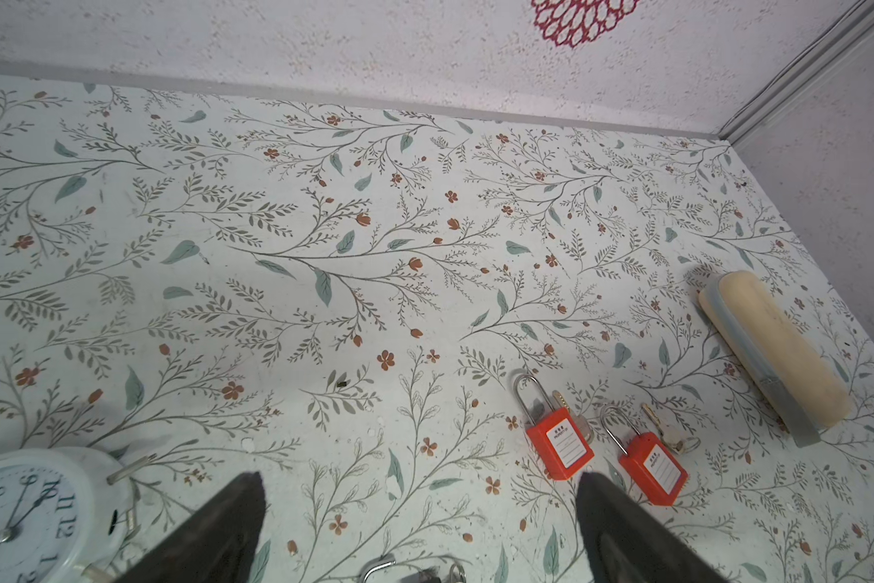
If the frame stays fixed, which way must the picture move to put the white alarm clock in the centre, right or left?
right

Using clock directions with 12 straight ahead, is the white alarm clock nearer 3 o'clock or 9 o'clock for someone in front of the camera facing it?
3 o'clock

